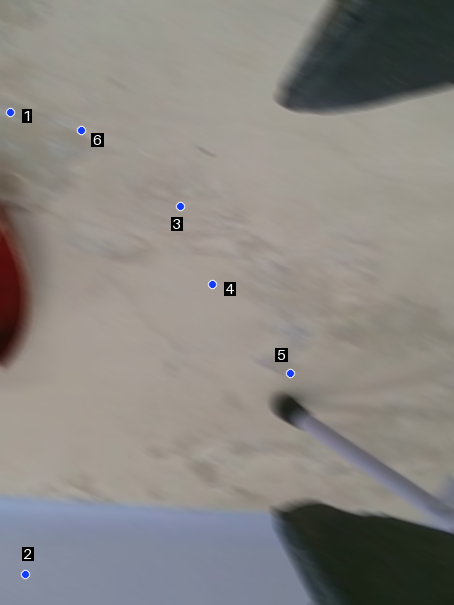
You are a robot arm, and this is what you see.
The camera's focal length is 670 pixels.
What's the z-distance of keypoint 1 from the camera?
About 0.359 metres.
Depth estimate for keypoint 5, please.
About 0.527 metres.
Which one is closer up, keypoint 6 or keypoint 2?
Keypoint 6.
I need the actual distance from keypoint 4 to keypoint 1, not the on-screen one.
About 0.174 metres.
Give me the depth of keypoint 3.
About 0.408 metres.
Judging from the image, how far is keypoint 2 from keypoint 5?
About 0.364 metres.
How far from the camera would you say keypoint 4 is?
About 0.456 metres.
